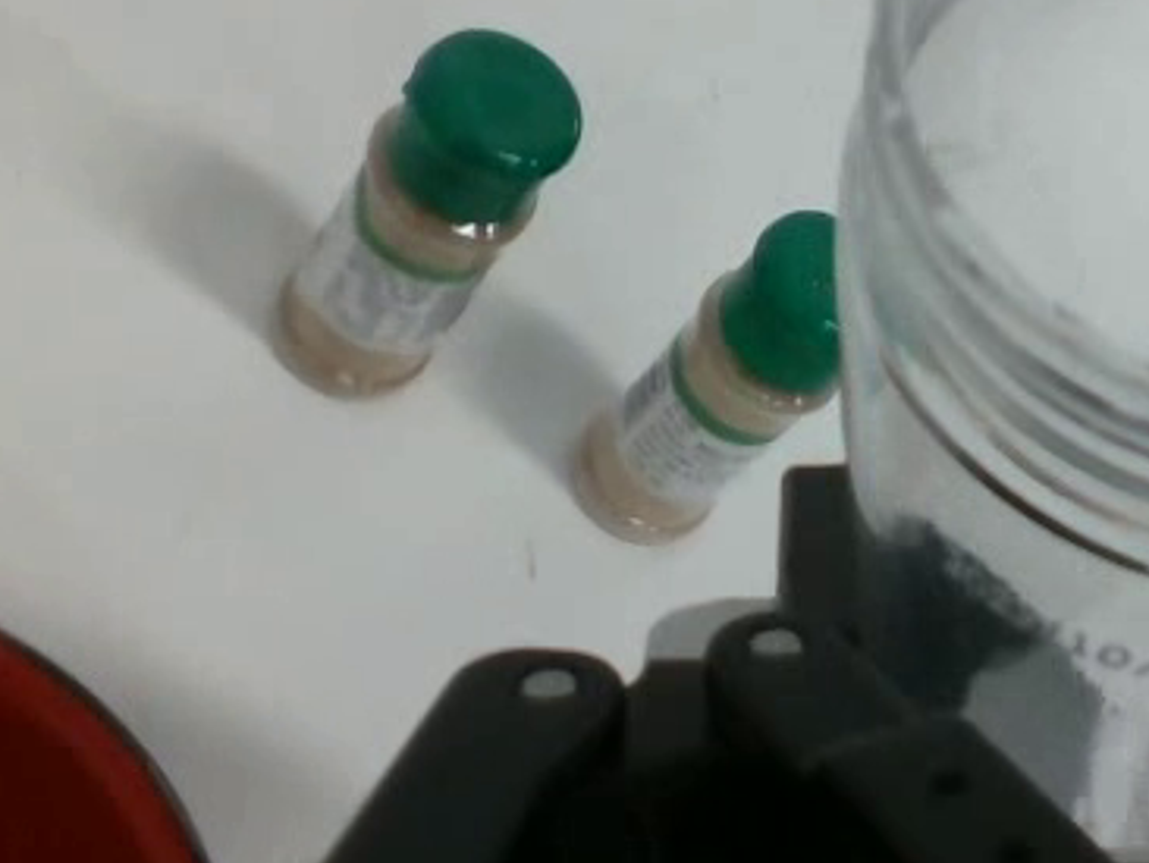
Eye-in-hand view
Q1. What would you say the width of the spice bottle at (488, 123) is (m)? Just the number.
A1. 0.033

